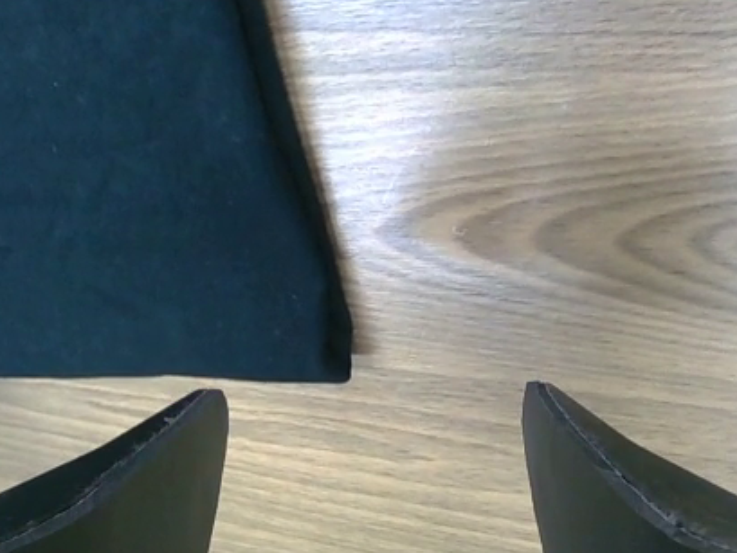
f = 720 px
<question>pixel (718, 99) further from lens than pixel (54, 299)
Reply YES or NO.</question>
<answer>NO.</answer>
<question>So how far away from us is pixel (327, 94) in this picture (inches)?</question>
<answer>7 inches.</answer>
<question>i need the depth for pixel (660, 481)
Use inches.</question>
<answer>3 inches.</answer>
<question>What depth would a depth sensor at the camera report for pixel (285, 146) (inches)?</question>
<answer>7 inches.</answer>
